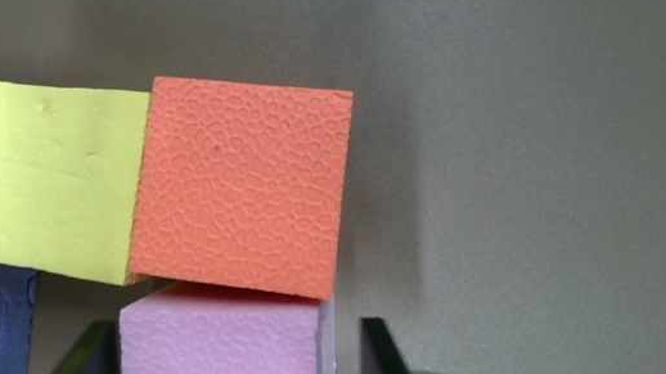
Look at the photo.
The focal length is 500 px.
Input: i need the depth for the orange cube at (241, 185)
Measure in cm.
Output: Around 14.4 cm.
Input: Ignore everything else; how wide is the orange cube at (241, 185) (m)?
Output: Close to 0.060 m.
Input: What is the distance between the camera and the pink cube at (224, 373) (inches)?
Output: It's 5.1 in away.
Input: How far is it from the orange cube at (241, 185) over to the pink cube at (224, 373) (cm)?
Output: The distance is about 5.0 cm.
